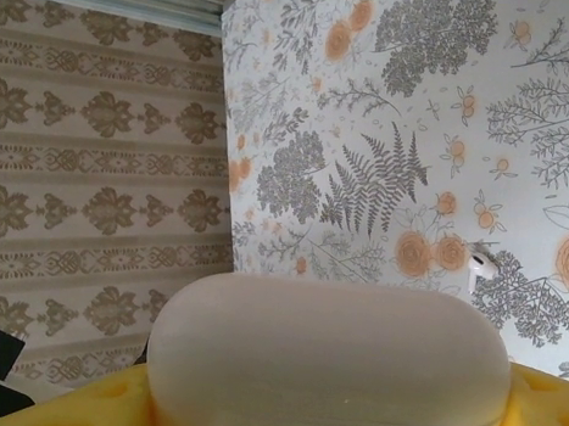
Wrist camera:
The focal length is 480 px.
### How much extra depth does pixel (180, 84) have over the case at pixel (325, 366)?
Close to 70.2 cm.

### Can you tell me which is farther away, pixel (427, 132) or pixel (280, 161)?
The farther one is pixel (280, 161).

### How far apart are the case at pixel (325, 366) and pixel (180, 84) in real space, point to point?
75.8 cm or so.

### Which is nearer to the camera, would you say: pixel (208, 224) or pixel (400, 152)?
Pixel (400, 152) sits closer.

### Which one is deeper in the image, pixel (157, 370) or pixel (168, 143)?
It would be pixel (168, 143).

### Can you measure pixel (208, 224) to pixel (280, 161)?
Straight line: 23.2 cm.

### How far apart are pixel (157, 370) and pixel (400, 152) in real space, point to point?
Around 37.1 cm, point to point.

